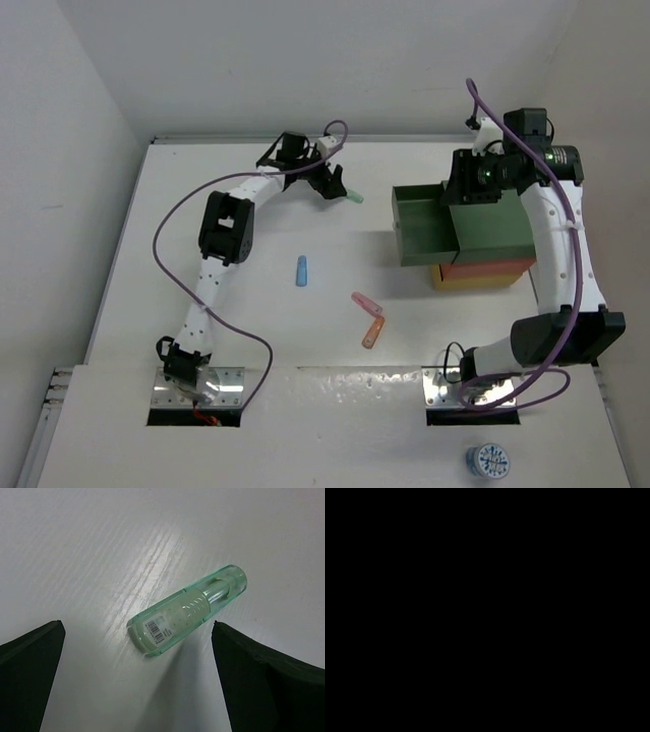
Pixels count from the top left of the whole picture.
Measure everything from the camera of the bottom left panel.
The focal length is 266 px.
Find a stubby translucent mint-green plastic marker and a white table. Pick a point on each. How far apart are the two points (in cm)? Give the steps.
Stubby translucent mint-green plastic marker: pixel (188, 610), depth ~ 16.0 cm
White table: pixel (30, 514), depth ~ 16.1 cm
Offset in the image plane ~ 11.3 cm
Depth offset = 16.1 - 16.0 = 0.1 cm
Straight-line distance = sqrt(offset in the image plane**2 + depth offset**2) = sqrt(11.3**2 + 0.1**2) = 11.3 cm
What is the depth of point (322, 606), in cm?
19.5
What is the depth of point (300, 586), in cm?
19.5
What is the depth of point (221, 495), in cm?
19.4
